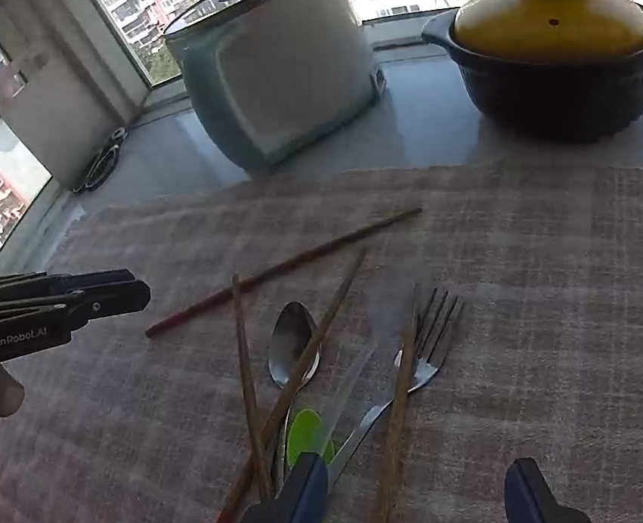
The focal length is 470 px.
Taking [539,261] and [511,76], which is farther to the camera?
[511,76]

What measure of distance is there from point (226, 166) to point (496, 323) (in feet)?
1.069

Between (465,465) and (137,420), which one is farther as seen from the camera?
(137,420)

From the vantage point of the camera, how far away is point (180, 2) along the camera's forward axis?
0.576 meters

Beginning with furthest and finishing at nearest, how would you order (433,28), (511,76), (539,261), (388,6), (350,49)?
(388,6), (350,49), (433,28), (511,76), (539,261)

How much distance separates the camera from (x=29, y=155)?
623 mm

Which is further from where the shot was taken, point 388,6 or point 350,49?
point 388,6

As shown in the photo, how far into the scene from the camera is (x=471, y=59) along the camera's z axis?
0.279m

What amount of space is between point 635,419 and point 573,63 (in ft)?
0.678

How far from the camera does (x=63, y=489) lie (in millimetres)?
289

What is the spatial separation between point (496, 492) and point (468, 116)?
293 millimetres

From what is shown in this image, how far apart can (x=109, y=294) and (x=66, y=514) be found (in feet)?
0.576

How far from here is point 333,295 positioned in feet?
0.944

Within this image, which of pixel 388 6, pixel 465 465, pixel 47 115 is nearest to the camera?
pixel 465 465

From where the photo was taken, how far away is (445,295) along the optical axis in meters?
0.253

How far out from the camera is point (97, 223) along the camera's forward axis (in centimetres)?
52.6

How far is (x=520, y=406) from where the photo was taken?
19.6 cm

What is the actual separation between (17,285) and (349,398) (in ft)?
0.721

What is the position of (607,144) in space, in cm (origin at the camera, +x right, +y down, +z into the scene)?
(19.8, -9.3, 28.2)

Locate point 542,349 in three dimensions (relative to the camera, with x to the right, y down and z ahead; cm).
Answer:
(10.9, 4.2, 20.9)

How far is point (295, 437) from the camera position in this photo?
0.745 feet

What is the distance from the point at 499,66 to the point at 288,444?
0.256 meters

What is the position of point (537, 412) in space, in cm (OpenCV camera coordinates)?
(9.9, 6.9, 19.0)
